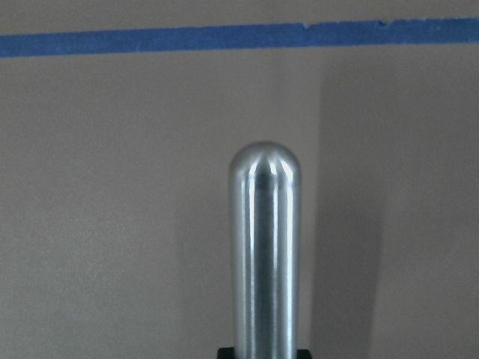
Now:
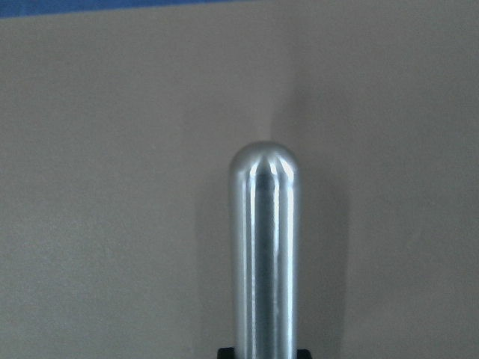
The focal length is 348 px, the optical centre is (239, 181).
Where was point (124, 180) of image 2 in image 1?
[206, 188]
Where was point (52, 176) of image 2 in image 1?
[145, 182]
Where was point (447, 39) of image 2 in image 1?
out of view
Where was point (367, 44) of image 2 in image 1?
[420, 86]
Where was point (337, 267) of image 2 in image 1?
[382, 272]
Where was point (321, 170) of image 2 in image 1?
[374, 188]
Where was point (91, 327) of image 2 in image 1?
[162, 313]
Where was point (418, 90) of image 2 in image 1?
[462, 125]
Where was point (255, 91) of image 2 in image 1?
[323, 120]
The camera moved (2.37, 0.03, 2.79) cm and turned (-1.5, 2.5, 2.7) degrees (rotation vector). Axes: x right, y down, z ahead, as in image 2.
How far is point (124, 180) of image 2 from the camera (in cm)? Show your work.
Same point in image 1: (206, 188)
Lens distortion: small
With the camera's turn undone = (206, 188) rotated by (1.5, -2.5, -2.7) degrees = (191, 181)
Parallax in x = 191 - 124 = 67 px
Pixels from centre = 191 - 239 = -48 px
Depth = (focal length × move right - pixels from centre × move ahead) / parallax = (348 × 2.37 - (-48) × 2.79) / 67 = (824.76 - (-133.92)) / 67 = 958.68 / 67 = 14.3 cm
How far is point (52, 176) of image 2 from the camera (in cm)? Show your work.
Same point in image 1: (145, 182)
Lens distortion: small
With the camera's turn undone = (145, 182) rotated by (1.5, -2.5, -2.7) degrees = (128, 178)
Parallax in x = 128 - 52 = 76 px
Pixels from centre = 128 - 239 = -111 px
Depth = (focal length × move right - pixels from centre × move ahead) / parallax = (348 × 2.37 - (-111) × 2.79) / 76 = (824.76 - (-309.69)) / 76 = 1134.45 / 76 = 14.9 cm
